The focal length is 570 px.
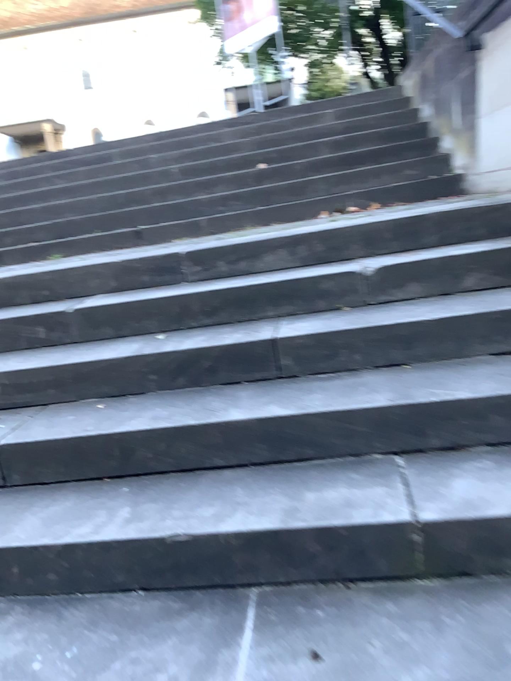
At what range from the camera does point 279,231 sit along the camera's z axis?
8.55 ft

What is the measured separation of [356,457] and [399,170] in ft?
10.1

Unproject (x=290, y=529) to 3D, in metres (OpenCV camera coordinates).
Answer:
(0.08, 0.45, 1.29)

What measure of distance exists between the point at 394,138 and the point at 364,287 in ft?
9.38

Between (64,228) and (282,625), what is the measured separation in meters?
3.91

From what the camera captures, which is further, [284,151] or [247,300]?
[284,151]

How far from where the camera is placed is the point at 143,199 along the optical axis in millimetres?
4676

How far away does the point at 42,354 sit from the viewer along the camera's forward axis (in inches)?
86.3

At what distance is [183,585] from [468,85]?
368cm

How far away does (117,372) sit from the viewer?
1.99 m

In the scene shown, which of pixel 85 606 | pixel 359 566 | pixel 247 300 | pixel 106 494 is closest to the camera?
pixel 359 566

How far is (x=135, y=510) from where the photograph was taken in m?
1.49

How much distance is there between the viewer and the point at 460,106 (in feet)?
13.0

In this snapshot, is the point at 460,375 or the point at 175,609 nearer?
the point at 175,609

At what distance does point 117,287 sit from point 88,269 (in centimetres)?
23

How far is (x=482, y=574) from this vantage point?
4.10 ft

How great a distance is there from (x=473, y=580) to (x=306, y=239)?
157 cm

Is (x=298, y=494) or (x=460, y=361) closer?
(x=298, y=494)

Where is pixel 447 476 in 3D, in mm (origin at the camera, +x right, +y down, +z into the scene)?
(480, 356, 1414)

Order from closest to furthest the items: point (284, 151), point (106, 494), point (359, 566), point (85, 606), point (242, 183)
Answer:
point (359, 566)
point (85, 606)
point (106, 494)
point (242, 183)
point (284, 151)

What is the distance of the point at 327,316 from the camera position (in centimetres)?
205

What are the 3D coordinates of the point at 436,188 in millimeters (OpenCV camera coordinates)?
(1143, -905, 3566)

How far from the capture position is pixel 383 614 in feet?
3.93
